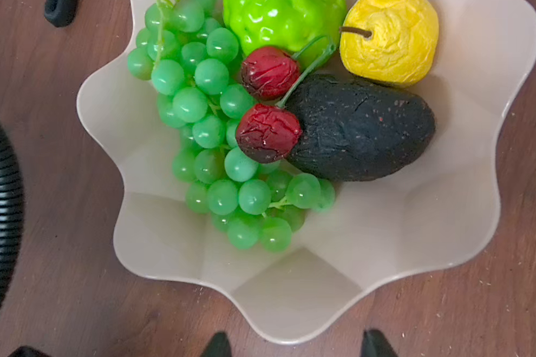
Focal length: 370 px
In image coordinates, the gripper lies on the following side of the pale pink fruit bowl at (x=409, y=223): left.
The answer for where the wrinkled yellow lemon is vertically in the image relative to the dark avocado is up.
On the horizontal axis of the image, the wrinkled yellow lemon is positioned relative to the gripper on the right.
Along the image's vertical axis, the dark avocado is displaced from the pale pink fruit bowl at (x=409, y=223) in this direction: up.
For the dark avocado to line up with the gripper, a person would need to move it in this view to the left.
